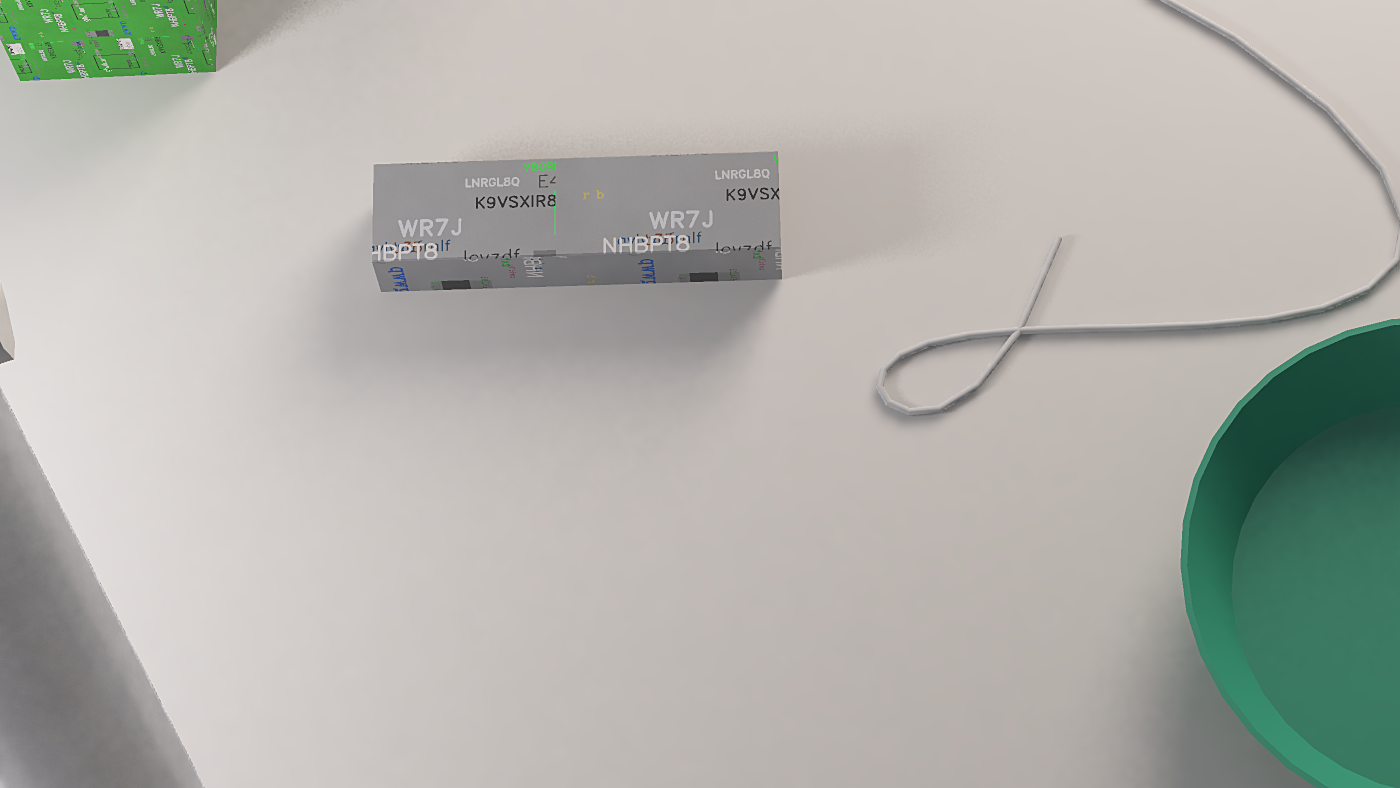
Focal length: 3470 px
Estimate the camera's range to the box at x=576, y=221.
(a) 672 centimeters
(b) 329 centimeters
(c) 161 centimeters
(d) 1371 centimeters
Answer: (c) 161 centimeters
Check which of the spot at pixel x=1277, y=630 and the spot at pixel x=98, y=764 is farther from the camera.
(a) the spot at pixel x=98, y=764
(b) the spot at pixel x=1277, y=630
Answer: (b) the spot at pixel x=1277, y=630
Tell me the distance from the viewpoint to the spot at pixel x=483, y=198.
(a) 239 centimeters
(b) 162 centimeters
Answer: (b) 162 centimeters
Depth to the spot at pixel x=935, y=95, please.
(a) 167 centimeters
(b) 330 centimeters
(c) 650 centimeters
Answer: (a) 167 centimeters
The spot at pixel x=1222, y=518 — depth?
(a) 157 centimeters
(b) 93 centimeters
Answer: (a) 157 centimeters
